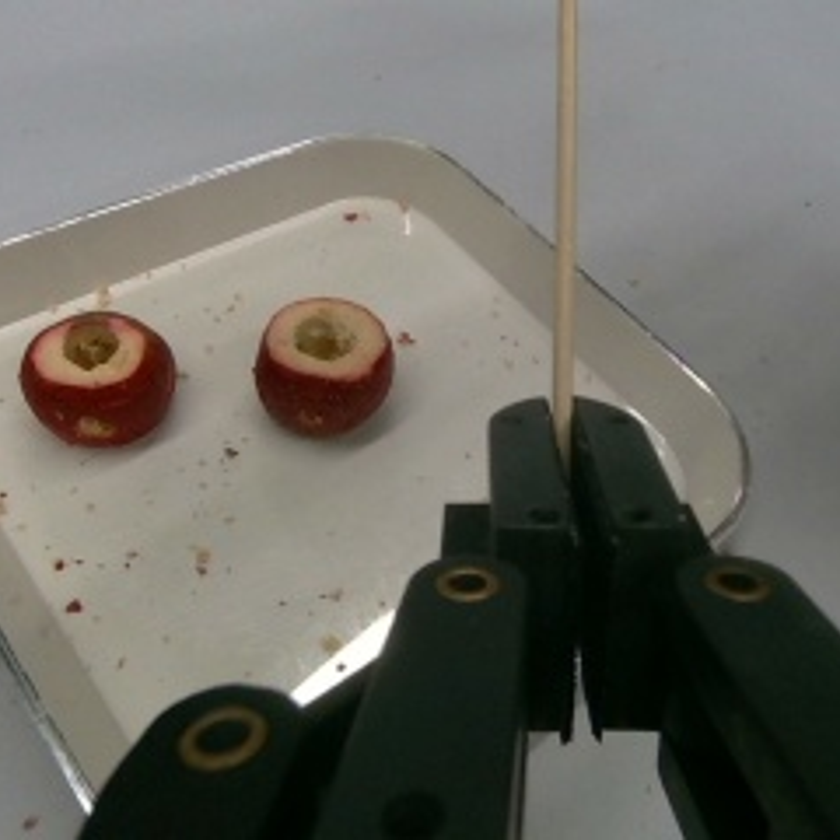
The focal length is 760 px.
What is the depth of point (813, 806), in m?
0.047
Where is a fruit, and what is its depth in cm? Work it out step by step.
Position in the image: (99, 358)
Endpoints: (99, 313), (99, 446)
Apparent size = 446 - 313 = 133 px
Physical size ≈ 2.8 cm
Distance = focal length · physical size / apparent size = 760 · 2.8 / 133 = 16.0 cm
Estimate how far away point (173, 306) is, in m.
0.188
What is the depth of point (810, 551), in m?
0.185
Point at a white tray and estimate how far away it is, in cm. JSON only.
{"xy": [176, 565], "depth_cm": 15.1}
